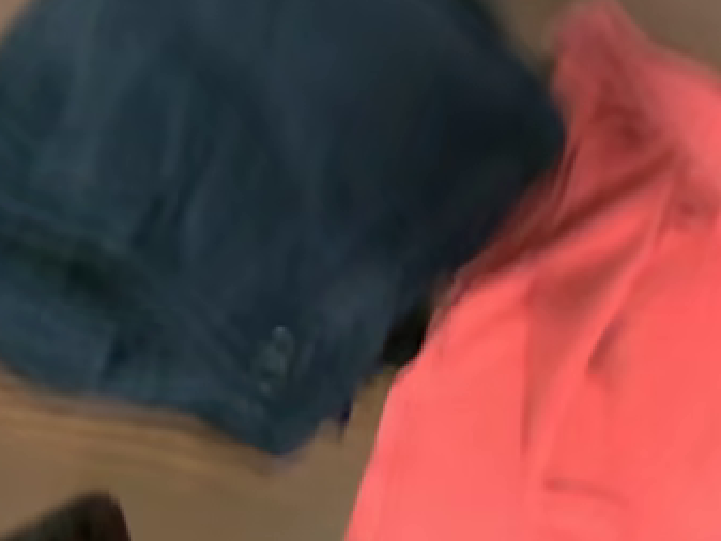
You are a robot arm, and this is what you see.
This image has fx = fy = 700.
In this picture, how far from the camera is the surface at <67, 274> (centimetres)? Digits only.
32.8
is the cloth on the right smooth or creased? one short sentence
It's creased, with several visible folds.
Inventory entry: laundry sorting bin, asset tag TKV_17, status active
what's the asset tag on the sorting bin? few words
TKV_17
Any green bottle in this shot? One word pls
No
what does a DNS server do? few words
Translates domain names to IP addresses
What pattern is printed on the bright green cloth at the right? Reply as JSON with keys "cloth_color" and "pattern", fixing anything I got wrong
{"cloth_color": "coral red", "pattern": "none visible"}
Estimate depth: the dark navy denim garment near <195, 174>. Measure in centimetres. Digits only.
34.5
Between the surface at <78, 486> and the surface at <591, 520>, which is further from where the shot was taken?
surface at <78, 486>
